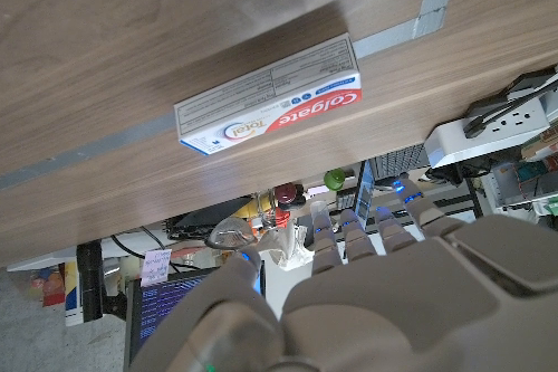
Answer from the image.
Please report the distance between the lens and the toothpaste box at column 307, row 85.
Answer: The toothpaste box at column 307, row 85 sits about 0.170 m away.
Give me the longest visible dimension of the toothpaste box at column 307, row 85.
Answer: Approximately 0.139 m.
